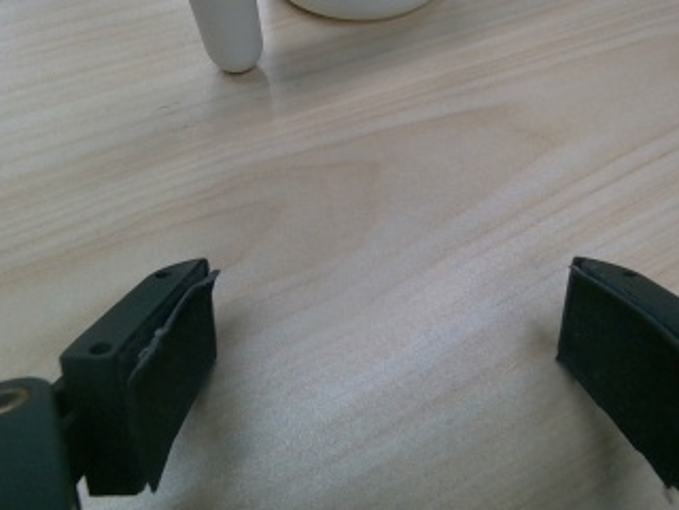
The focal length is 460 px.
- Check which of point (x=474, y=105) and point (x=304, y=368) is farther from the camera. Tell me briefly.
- Point (x=474, y=105) is the farther one.
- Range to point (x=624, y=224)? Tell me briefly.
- Around 120 mm.
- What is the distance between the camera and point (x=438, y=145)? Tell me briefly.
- It's roughly 133 mm from the lens.
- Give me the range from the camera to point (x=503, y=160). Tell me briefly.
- Estimated at 130 mm.
